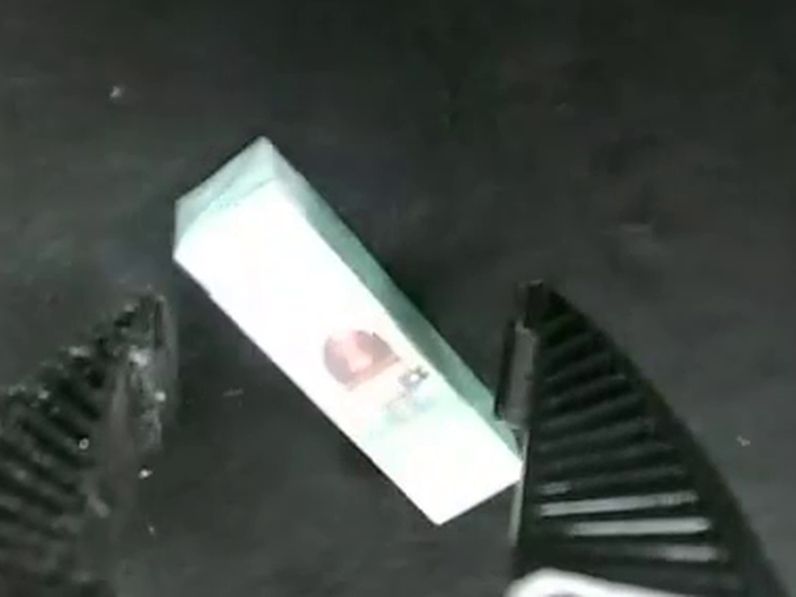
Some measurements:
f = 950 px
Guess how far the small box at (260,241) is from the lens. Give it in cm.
12.5cm

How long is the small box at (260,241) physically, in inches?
2.6in

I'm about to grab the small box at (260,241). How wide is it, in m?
0.019m

